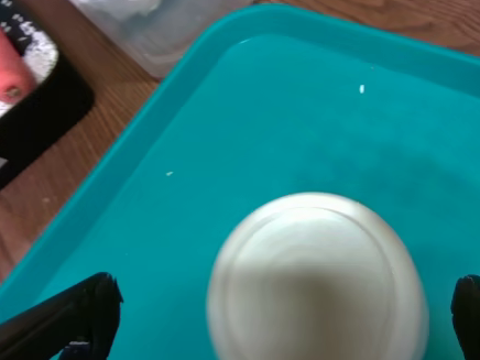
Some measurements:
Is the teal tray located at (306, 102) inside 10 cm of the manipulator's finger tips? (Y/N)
N
